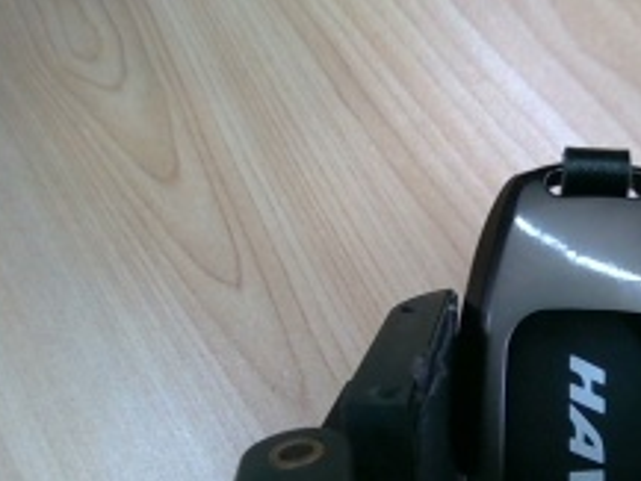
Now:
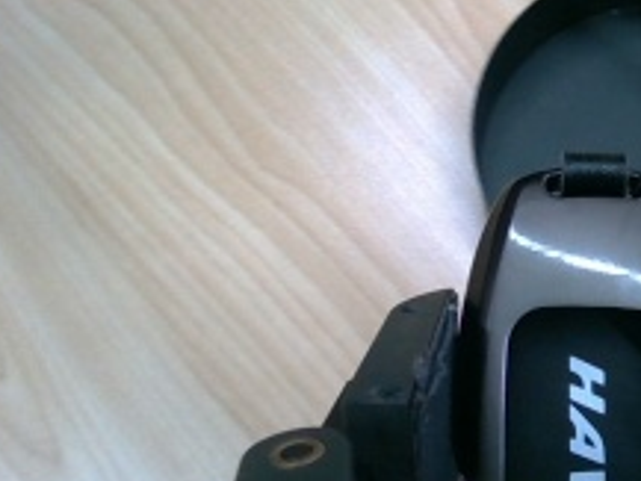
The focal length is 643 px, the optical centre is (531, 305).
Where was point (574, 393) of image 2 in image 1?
moved
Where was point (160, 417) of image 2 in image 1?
hidden
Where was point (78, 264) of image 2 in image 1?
[336, 149]
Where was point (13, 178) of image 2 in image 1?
[257, 26]
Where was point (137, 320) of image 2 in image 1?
[410, 234]
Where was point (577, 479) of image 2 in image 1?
moved
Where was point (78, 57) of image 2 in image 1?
out of view
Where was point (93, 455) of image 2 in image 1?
hidden
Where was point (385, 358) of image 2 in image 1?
on the gripper
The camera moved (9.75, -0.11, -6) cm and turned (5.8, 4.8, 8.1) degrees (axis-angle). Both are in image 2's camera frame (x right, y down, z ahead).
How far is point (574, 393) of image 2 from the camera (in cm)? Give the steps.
In image 1: it moved, so can't triangulate
Depth by eye ~ 8.9 cm
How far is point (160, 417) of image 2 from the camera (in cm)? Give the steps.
In image 1: hidden, so can't triangulate
Depth by eye ~ 23.0 cm
